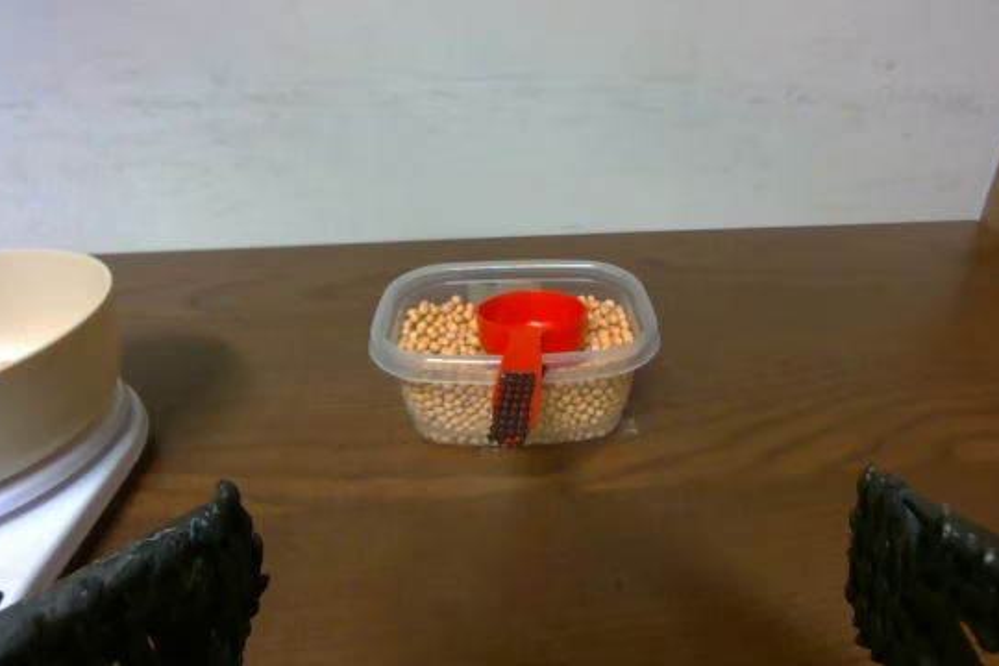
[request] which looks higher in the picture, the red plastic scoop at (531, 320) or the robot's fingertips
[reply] the red plastic scoop at (531, 320)
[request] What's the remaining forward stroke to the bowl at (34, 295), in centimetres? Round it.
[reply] 25 centimetres
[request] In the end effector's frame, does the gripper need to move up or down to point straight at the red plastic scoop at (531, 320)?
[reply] down
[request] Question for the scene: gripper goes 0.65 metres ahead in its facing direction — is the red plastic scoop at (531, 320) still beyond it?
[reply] no
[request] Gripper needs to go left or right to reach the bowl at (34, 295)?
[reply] left
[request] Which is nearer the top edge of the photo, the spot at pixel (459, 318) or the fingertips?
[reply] the spot at pixel (459, 318)
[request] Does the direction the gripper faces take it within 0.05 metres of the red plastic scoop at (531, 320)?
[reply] no
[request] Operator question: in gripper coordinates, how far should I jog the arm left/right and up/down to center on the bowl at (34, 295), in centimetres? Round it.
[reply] left by 29 centimetres, then down by 5 centimetres
